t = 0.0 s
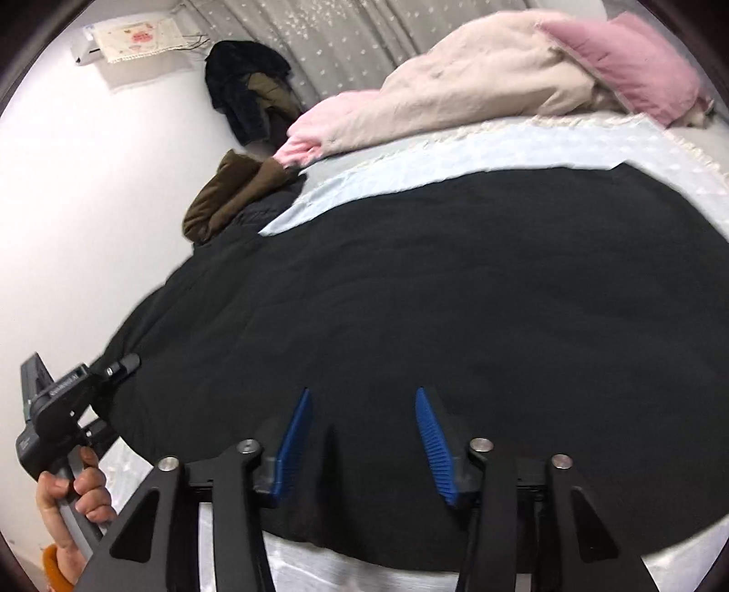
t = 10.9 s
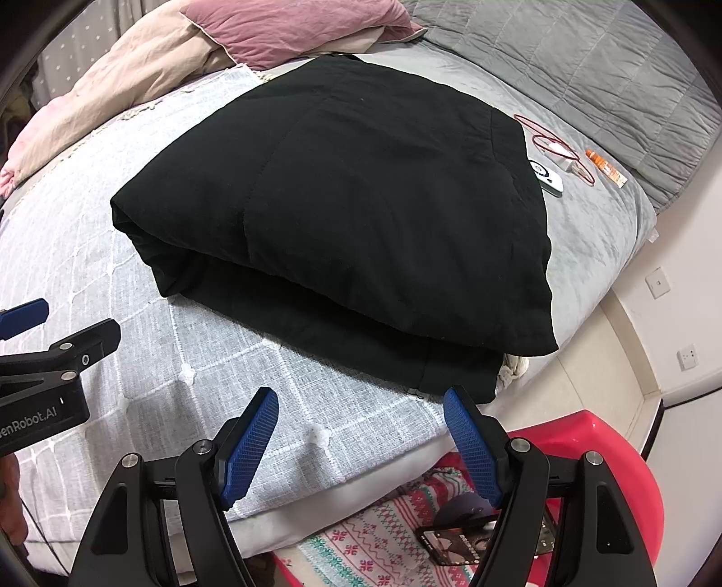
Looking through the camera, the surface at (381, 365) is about 16.0 centimetres away.
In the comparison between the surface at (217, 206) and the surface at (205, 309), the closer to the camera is the surface at (217, 206).
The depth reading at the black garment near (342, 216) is 12.0 centimetres.
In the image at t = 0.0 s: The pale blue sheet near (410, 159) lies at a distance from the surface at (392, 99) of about 30.3 centimetres.
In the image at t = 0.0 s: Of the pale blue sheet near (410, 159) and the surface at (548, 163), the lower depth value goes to the surface at (548, 163).
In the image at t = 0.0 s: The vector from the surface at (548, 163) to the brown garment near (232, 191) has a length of 68.6 centimetres.
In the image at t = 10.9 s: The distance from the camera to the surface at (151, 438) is 13.7 centimetres.
